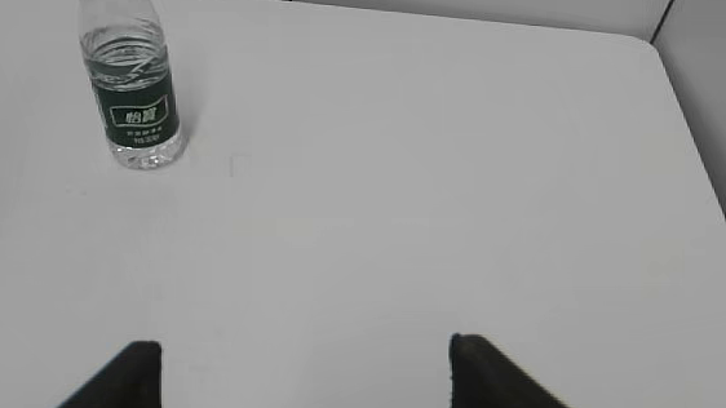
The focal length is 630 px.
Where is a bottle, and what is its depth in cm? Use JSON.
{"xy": [122, 34], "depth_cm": 41.9}
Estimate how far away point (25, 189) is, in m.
0.48
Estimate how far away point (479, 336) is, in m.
0.41
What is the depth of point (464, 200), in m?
0.49
